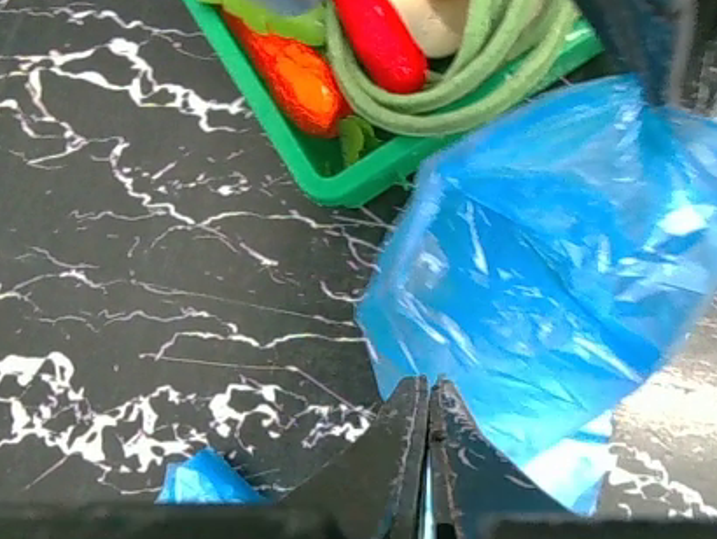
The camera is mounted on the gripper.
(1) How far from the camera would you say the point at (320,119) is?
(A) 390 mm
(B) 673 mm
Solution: (A)
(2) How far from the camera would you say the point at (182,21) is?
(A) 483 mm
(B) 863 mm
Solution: (A)
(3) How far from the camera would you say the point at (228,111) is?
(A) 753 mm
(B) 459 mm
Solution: (B)
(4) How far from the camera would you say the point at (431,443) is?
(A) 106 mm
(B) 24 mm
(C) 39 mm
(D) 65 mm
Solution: (A)
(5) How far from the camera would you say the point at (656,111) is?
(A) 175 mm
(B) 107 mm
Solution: (A)
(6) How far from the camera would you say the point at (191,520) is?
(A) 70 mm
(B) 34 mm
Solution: (B)
